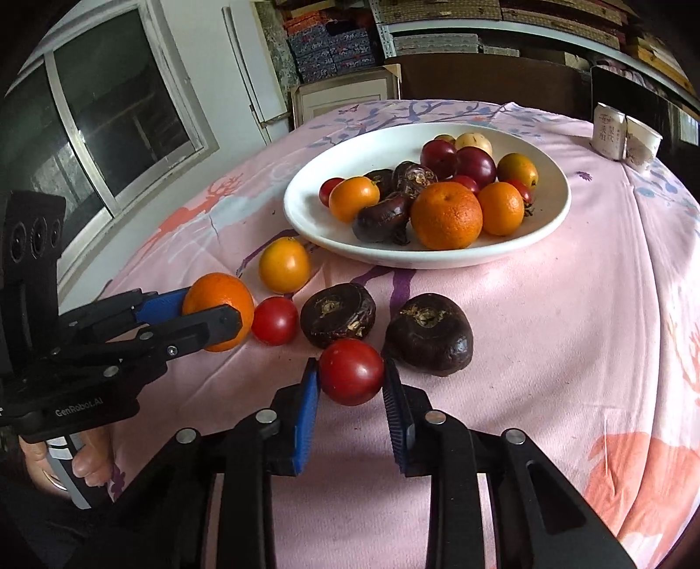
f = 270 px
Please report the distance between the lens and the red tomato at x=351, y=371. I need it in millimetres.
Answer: roughly 105 millimetres
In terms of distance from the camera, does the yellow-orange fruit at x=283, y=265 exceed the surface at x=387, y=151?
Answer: nope
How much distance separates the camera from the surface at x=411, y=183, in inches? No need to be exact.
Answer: roughly 7 inches
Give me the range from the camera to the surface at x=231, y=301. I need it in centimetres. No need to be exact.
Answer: roughly 13 centimetres
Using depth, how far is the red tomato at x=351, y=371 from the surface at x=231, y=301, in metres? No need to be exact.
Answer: roughly 0.07 metres
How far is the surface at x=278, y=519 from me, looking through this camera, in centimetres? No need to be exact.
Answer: roughly 9 centimetres
